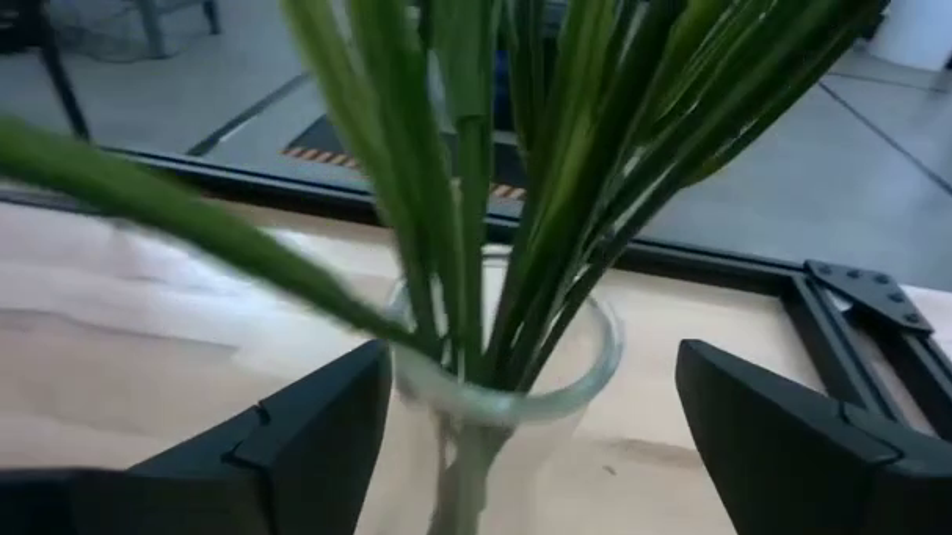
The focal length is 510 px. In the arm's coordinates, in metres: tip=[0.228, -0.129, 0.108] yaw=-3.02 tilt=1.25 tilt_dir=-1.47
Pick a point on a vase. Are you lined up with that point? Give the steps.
Vase: pixel (486, 433)
Spot straight below the gripper: (535, 422)
Error right in the picture ≈ -0.011 m
Error up in the picture ≈ 0.002 m
Picture right, in the arm's axes = (cos(yaw), sin(yaw)) = (cos(-3.02), sin(-3.02)) = (-0.993, -0.121)
Picture up, in the arm's axes = (-sin(yaw), cos(yaw)) = (0.121, -0.993)
Move = error right * picture right + error up * picture up = -0.011 * (-0.993, -0.121) + 0.002 * (0.121, -0.993) = (0.011, -0.001) m
New position = tip + move = (0.228, -0.129) + (0.011, -0.001) = (0.239, -0.130) m
Distance to move = sqrt(0.011^2 + (-0.001)^2) = 0.011 m
Lined up (within 0.02 m)? 0.011 < 0.02, so yes
